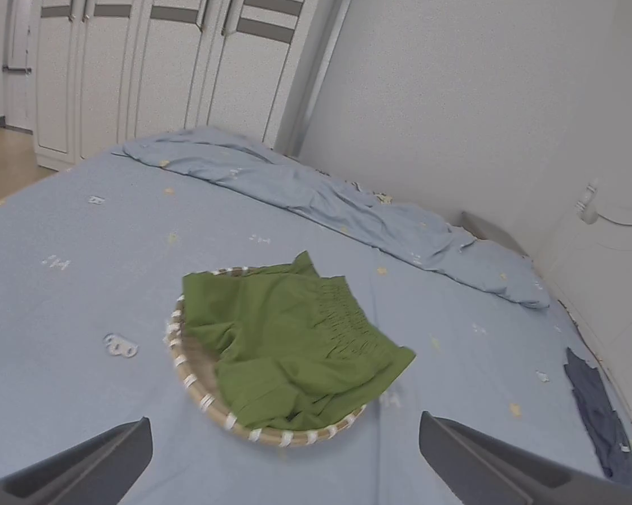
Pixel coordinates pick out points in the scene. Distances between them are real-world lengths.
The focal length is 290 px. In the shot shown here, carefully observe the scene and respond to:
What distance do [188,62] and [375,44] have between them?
3.329ft

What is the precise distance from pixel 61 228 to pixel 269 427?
1.865 feet

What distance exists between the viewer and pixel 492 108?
1558 mm

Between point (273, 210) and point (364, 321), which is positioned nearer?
point (364, 321)

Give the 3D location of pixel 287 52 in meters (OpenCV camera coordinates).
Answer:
(-0.105, -0.848, 1.111)

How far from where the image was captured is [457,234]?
3.474 ft

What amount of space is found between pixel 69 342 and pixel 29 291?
0.14 m

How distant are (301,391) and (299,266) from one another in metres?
0.22

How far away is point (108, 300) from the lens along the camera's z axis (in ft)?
1.27

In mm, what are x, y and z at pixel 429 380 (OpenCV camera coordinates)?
(212, 229, 492)

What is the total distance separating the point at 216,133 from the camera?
1.11 m

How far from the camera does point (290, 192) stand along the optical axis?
88.4cm

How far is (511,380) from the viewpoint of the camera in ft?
1.90

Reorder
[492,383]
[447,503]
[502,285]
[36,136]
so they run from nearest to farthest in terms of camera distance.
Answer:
[447,503] → [492,383] → [502,285] → [36,136]

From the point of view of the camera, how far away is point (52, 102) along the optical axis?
1.23 metres

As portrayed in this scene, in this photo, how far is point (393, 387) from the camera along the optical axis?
448 mm

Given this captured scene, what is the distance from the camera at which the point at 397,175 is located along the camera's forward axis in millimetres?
1829

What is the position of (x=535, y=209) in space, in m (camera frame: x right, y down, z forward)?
(1.435, -0.304, 1.681)

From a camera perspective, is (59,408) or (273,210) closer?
(59,408)

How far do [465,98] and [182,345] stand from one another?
1.93 metres

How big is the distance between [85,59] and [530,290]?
2.32m

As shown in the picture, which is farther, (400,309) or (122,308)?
(400,309)

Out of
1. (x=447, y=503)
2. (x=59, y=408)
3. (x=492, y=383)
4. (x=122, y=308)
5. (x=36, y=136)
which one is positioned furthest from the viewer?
(x=36, y=136)
